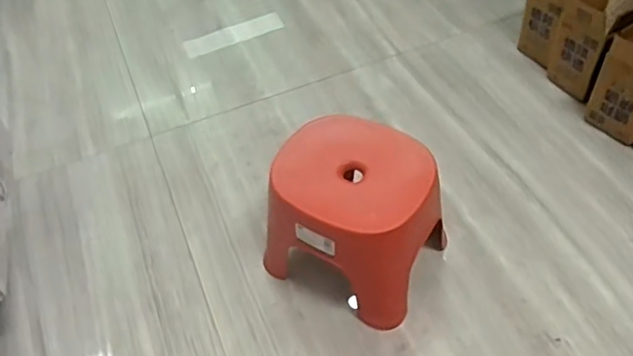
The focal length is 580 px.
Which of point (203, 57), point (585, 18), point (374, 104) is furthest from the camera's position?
point (203, 57)

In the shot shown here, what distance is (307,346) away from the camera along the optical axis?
0.82m

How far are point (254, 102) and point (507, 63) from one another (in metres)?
0.54

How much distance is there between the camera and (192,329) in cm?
85.5

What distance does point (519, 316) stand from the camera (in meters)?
0.83

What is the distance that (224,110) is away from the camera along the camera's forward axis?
1.17 m

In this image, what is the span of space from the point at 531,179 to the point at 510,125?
0.13 m

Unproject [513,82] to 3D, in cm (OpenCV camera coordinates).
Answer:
(40.1, -19.6, 118.1)

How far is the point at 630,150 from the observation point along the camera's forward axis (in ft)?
3.40

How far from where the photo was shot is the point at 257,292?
88.7 cm

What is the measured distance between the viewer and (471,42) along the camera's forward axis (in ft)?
4.21

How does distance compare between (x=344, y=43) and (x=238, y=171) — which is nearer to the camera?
(x=238, y=171)

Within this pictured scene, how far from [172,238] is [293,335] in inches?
10.91

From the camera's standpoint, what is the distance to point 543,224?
94.2 cm

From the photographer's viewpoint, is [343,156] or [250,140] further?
[250,140]

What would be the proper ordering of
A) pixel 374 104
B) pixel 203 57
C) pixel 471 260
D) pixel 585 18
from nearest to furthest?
pixel 471 260 → pixel 585 18 → pixel 374 104 → pixel 203 57

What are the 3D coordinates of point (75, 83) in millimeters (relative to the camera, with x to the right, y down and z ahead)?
(-524, -205, 1258)

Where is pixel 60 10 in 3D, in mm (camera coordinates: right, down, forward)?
(-644, -421, 1458)

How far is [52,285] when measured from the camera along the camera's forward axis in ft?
3.01

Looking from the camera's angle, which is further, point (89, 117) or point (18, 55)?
point (18, 55)

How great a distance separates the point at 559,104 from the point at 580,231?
314mm

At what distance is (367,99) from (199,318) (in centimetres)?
55.7

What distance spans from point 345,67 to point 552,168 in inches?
18.61
